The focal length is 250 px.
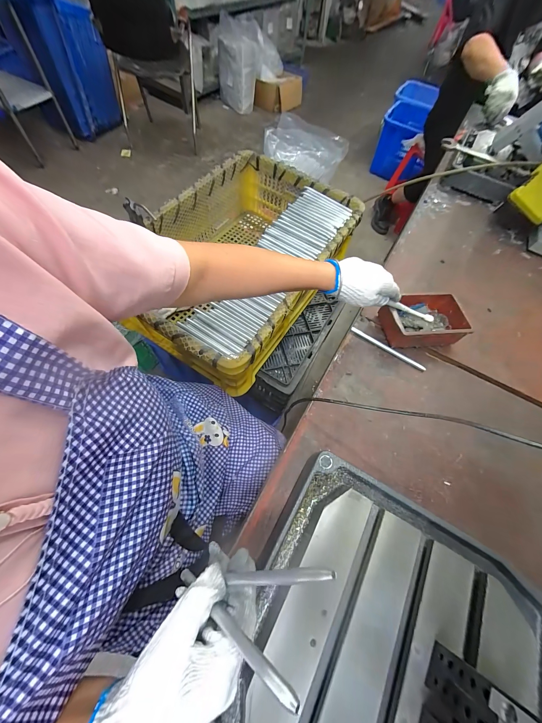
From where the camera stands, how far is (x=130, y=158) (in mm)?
2073

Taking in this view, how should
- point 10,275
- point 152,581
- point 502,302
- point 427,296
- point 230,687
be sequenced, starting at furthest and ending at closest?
point 502,302, point 427,296, point 152,581, point 230,687, point 10,275

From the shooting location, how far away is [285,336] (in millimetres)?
710

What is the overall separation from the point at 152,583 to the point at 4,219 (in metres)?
0.393

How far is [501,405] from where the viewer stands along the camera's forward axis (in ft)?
1.458

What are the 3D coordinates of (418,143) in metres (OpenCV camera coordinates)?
(0.825, -1.215, 1.424)

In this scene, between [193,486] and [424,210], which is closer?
[193,486]

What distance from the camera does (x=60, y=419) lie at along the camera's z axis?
186 millimetres

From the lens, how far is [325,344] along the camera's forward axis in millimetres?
1301

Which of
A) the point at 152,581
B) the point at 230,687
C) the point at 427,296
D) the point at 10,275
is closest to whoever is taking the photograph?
the point at 10,275

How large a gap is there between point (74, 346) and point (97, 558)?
16.3 cm

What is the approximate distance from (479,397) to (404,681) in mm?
400

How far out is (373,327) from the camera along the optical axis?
50.6 centimetres

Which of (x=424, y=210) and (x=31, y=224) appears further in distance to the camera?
(x=424, y=210)

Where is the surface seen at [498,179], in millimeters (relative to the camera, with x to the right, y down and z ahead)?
(624, -499, 698)

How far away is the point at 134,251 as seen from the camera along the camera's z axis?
0.228 meters

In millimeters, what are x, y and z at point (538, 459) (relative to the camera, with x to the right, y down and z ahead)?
(424, 155, 403)

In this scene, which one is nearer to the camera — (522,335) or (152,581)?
(152,581)

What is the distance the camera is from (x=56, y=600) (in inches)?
6.90

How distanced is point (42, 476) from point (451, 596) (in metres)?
0.386

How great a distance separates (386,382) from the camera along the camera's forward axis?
45.1cm

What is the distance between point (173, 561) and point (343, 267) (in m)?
0.469

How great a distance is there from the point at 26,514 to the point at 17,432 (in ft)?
0.170
